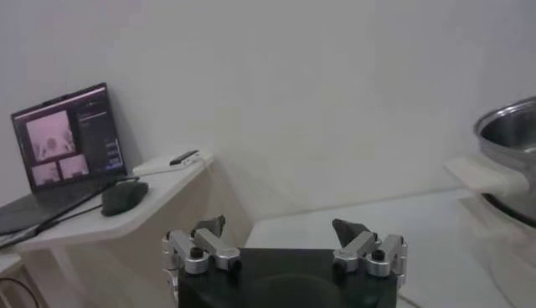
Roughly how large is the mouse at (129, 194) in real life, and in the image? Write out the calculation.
True span ≈ 8.0 cm
Edge pixels: (103, 204), (147, 188)
Span in the image = √((147 - 103)² + (204 - 188)²) = 47 px
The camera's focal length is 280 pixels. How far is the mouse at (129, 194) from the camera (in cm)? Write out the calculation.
Distance from the camera = focal length · true span / span in the image = 280 · 8.0 / 47 = 47.7 cm
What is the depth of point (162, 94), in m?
0.696
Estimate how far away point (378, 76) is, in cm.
58.0
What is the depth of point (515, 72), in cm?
52.4
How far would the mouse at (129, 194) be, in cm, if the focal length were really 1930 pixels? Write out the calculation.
Distance from the camera = focal length · true span / span in the image = 1930 · 8.0 / 47 = 328.5 cm
